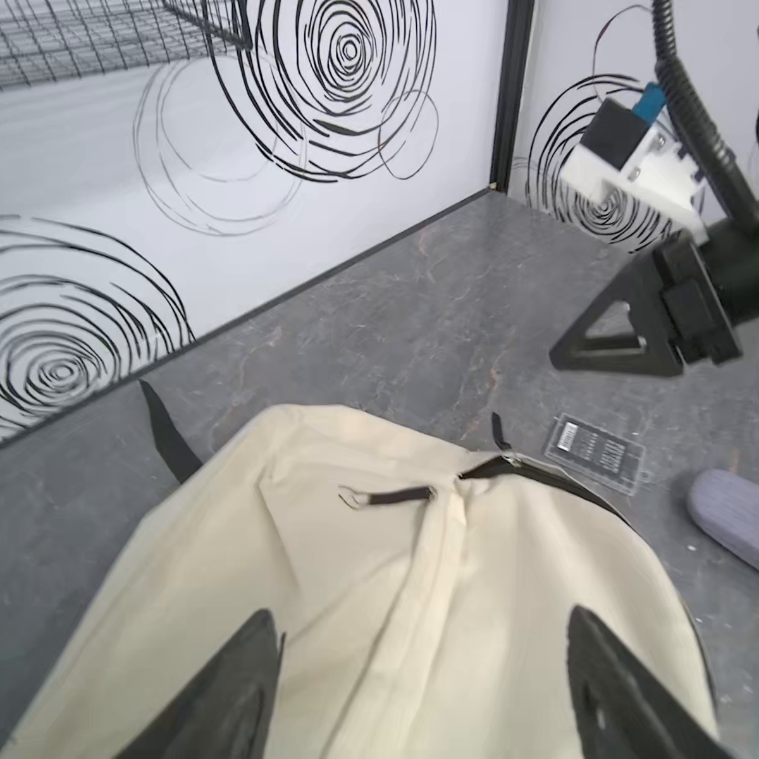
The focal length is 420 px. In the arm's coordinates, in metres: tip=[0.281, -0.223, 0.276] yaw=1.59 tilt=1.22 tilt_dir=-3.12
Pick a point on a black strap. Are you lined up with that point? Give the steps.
Black strap: at (173, 449)
Going straight down, the gripper lands at: (424, 735)
Offset right in the picture ≈ -0.267 m
Offset up in the picture ≈ 0.231 m
Picture right, in the arm's axes = (cos(yaw), sin(yaw)) = (cos(1.59), sin(1.59)) = (-0.019, 1.000)
Picture up, in the arm's axes = (-sin(yaw), cos(yaw)) = (-1.000, -0.019)
Move = offset right × picture right + offset up × picture up = -0.267 × (-0.019, 1.000) + 0.231 × (-1.000, -0.019) = (-0.226, -0.271) m
Goal = tip + move = (0.281, -0.223) + (-0.226, -0.271) = (0.055, -0.494) m
Distance to move = √((-0.226)² + (-0.271)²) = 0.353 m
Lined up (within 0.02 m)? 0.353 ≥ 0.02, so no
